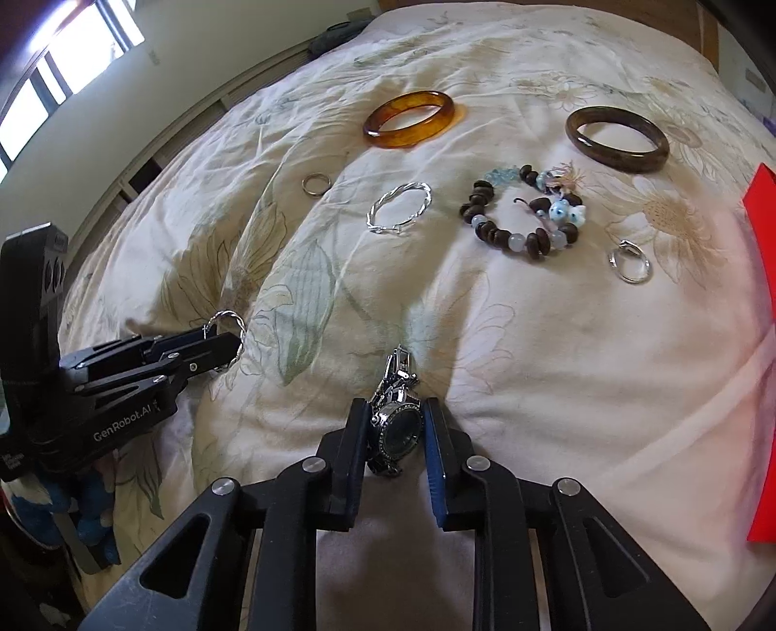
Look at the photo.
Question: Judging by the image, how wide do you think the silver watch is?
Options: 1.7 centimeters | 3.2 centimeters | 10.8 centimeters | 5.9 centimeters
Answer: 1.7 centimeters

